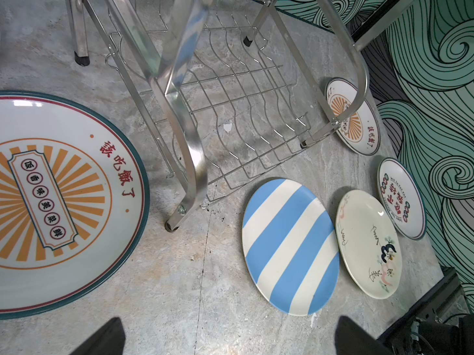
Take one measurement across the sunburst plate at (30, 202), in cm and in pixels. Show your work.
Actual size ~ 20.0 cm
Edges: (35, 93), (35, 312)
Apparent size = 312 - 93 = 219 px
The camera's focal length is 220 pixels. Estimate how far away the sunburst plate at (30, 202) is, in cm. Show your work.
Depth = focal length * actual size / apparent size = 220 * 20.0 / 219 = 20.1 cm
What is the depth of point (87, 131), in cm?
24.7
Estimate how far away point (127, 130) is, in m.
0.283
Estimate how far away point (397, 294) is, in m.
0.465
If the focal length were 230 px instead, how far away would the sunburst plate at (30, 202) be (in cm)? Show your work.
Depth = focal length * actual size / apparent size = 230 * 20.0 / 219 = 21.0 cm
